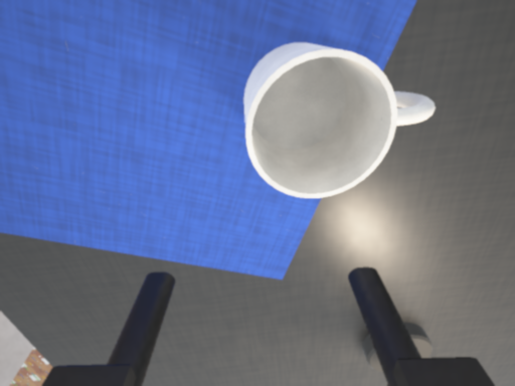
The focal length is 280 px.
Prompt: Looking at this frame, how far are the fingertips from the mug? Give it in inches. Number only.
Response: 5.7

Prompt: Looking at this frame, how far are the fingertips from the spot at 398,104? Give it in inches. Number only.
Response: 5.9

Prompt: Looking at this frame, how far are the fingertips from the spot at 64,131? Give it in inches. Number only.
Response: 7.8

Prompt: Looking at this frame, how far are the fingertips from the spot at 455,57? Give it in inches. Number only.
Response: 8.5

